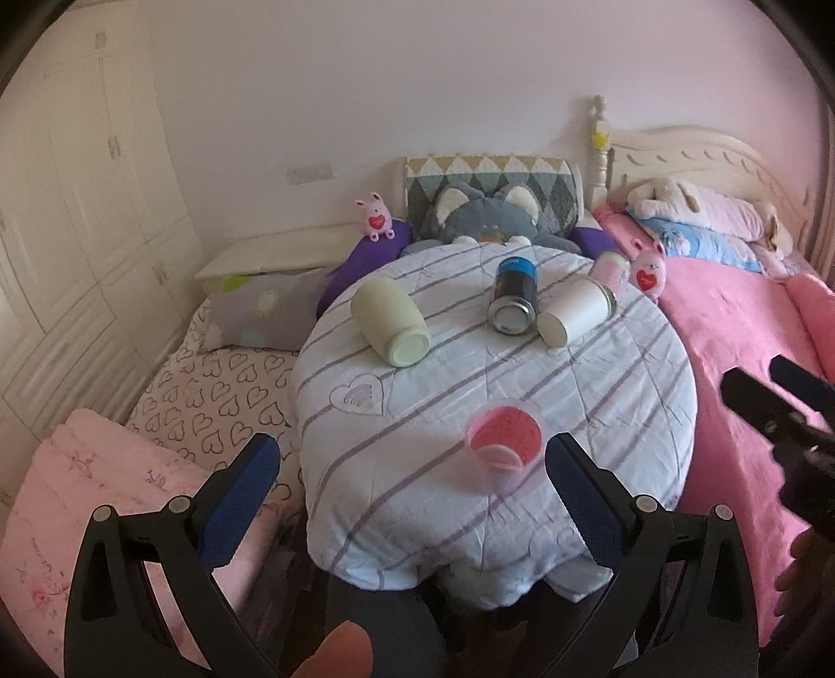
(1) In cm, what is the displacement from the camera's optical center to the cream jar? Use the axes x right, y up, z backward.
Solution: -2.3, 2.3, -36.6
